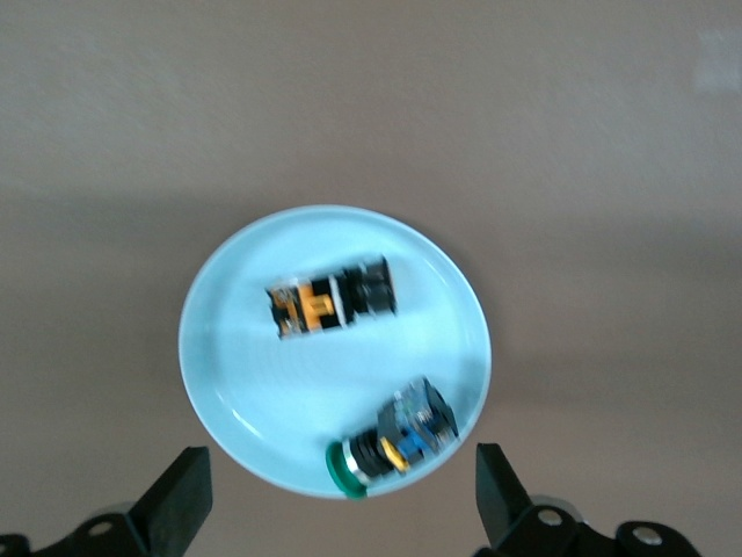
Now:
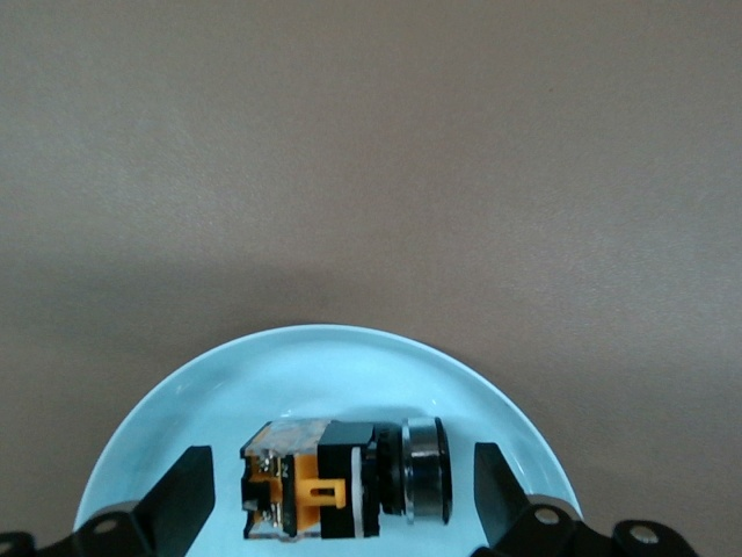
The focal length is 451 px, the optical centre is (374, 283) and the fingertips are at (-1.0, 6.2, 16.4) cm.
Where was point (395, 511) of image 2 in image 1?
[363, 310]
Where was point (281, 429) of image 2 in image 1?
[288, 277]
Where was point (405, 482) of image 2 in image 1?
[365, 294]
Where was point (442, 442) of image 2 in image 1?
[385, 269]
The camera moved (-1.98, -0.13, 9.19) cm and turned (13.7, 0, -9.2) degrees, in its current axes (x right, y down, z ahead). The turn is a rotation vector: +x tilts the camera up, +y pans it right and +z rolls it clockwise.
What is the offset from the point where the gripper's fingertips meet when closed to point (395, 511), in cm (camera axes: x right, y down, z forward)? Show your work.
Match in image 1: (363, 310)
Lens distortion: small
Corrected for the turn = (363, 310) rotated by (-13.7, 0, 9.2) degrees = (349, 419)
Parallax in y = 419 - 511 = -92 px
Pixels from centre = 419 - 283 = 136 px
Depth = (focal length * move down - pixels from centre * move ahead) / parallax = (451 * (-0.13) - 136 * 9.19) / (-92) = (-58.63 - 1249.84) / (-92) = -1308.47 / (-92) = 14.2 cm
Right of the camera = (x - centre x) * depth / focal length = (395 - 374) * 14.2 / 451 = 0.7 cm
Down from the camera = (y - centre y) * depth / focal length = (511 - 283) * 14.2 / 451 = 7.2 cm
From the fingertips = (right, down, depth) - fingertips = (0.7, 7.2, 14.2) - (-1.0, 6.2, 16.4) = (1.7, 1.0, -2.2) cm
Between the fingers? yes
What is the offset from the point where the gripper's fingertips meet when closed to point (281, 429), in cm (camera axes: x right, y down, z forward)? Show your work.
Match in image 1: (288, 277)
Lens distortion: small
Corrected for the turn = (288, 277) rotated by (-13.7, 0, 9.2) degrees = (279, 372)
Parallax in y = 372 - 429 = -57 px
Pixels from centre = 372 - 283 = 89 px
Depth = (focal length * move down - pixels from centre * move ahead) / parallax = (451 * (-0.13) - 89 * 9.19) / (-57) = (-58.63 - 817.91) / (-57) = -876.54 / (-57) = 15.4 cm
Right of the camera = (x - centre x) * depth / focal length = (281 - 374) * 15.4 / 451 = -3.2 cm
Down from the camera = (y - centre y) * depth / focal length = (429 - 283) * 15.4 / 451 = 5.0 cm
From the fingertips = (right, down, depth) - fingertips = (-3.2, 5.0, 15.4) - (-1.0, 6.2, 16.4) = (-2.2, -1.2, -1.0) cm
Between the fingers? maybe
